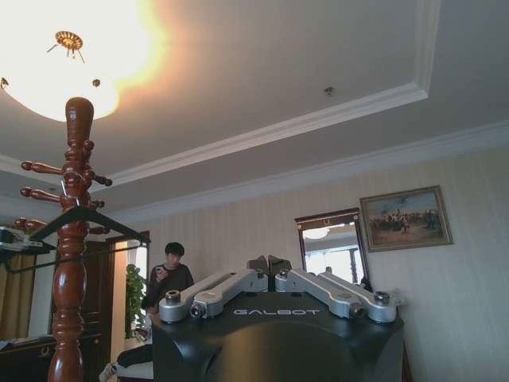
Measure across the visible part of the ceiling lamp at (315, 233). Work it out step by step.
True span: about 28.6 cm
Endpoints: (303, 235), (328, 232)
Span in pixels = sqrt((328 - 303)^2 + (235 - 232)^2) = 25 px
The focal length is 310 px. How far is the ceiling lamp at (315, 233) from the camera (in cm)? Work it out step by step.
Depth = focal length * true span / span in pixels = 310 * 28.6 / 25 = 354.6 cm
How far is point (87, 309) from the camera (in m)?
4.56
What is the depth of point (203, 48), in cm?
201.4
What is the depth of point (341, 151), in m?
3.46
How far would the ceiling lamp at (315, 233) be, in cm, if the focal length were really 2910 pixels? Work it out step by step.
Depth = focal length * true span / span in pixels = 2910 * 28.6 / 25 = 3329.0 cm
